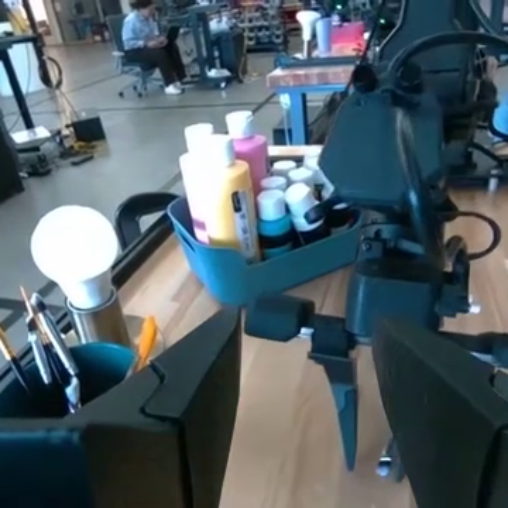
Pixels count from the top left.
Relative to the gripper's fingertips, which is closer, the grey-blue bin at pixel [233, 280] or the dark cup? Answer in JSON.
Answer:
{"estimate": "dark cup"}
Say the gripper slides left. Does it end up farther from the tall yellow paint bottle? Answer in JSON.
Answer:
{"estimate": false}
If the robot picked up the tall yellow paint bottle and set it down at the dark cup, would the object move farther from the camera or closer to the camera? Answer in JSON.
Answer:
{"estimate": "closer"}
